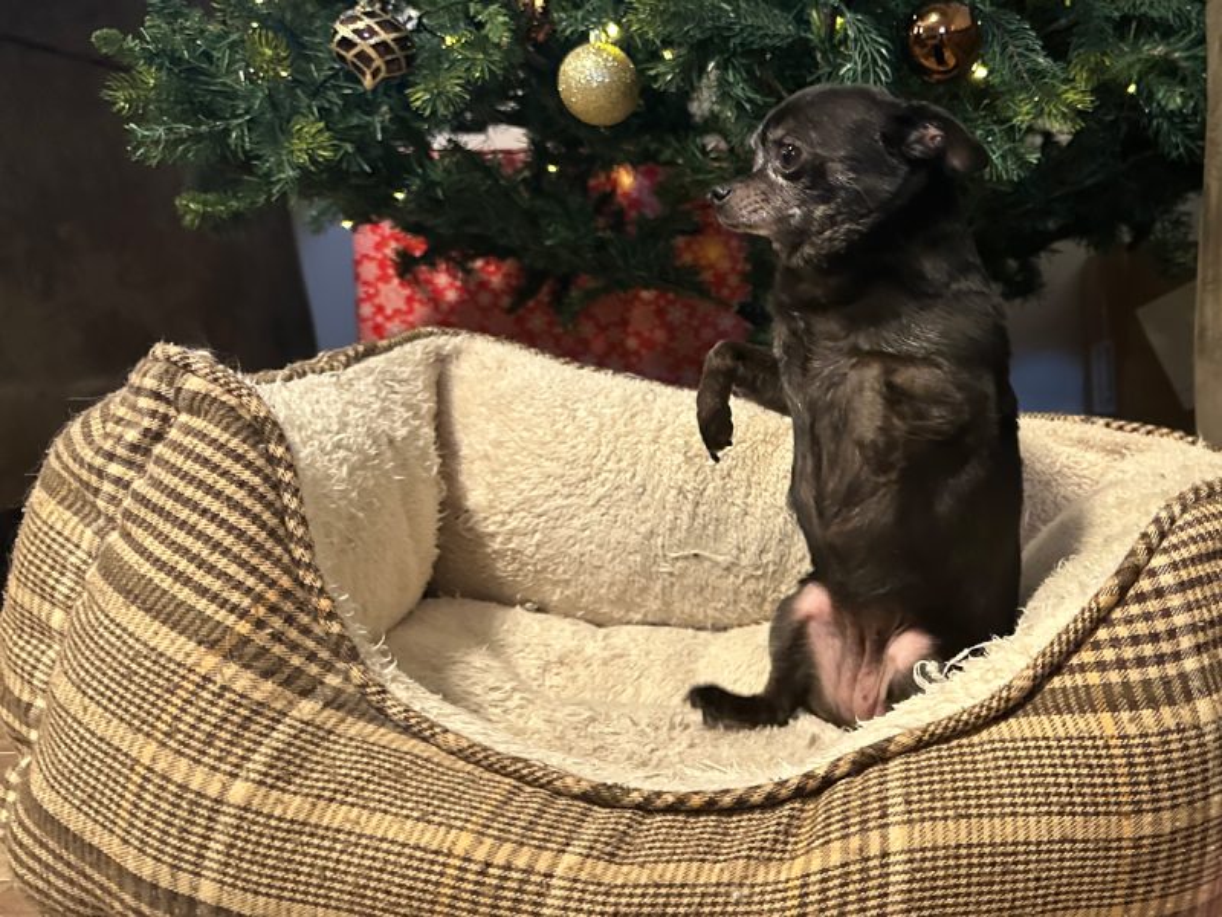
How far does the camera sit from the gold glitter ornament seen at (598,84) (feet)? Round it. 4
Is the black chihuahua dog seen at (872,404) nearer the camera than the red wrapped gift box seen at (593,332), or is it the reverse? black chihuahua dog
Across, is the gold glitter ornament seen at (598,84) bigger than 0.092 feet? yes
